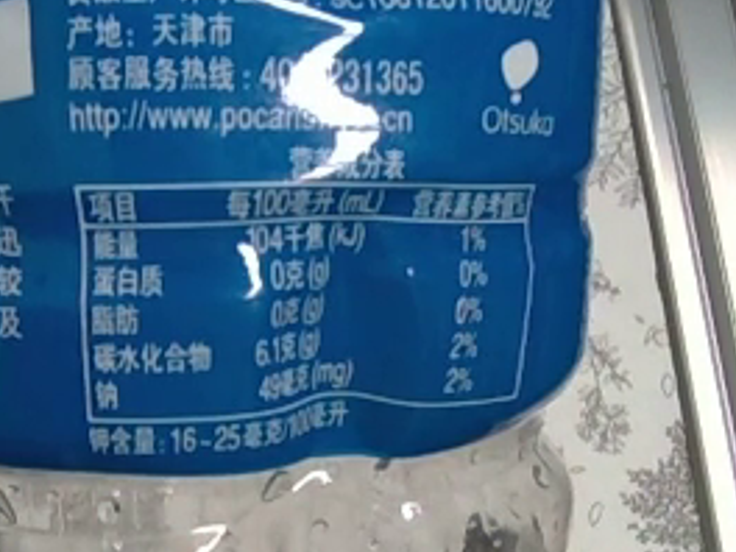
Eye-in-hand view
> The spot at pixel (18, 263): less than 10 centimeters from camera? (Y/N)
Y
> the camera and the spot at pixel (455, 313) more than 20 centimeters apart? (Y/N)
N
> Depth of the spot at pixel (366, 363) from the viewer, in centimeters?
7 centimeters
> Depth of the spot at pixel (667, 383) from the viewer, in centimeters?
38 centimeters
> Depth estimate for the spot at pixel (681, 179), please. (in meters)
0.41 meters
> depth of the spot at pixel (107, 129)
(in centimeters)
7 centimeters
